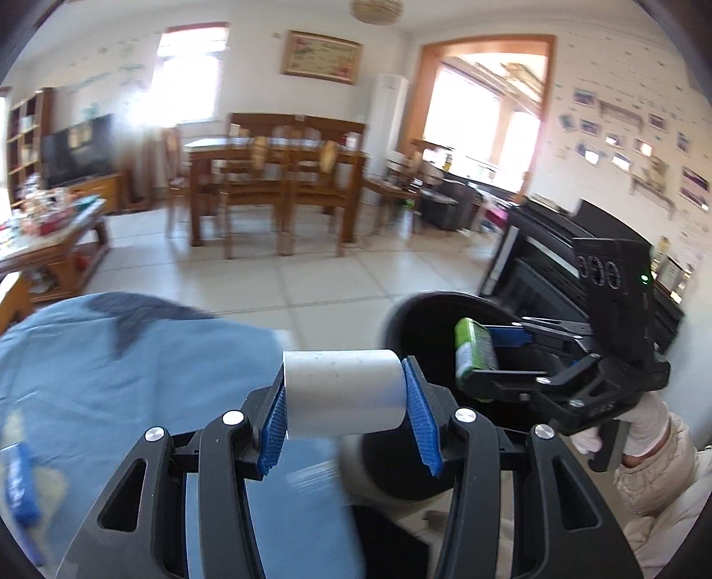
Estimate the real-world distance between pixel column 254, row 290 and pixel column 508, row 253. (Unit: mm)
Around 1775 mm.
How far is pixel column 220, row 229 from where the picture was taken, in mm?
2113 mm from the camera.
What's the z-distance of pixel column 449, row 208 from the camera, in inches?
116.2 in from the camera.
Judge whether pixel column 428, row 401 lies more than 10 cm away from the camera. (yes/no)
No.
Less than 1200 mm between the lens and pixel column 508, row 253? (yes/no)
No.
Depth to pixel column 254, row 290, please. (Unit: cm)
156.6 cm or so.
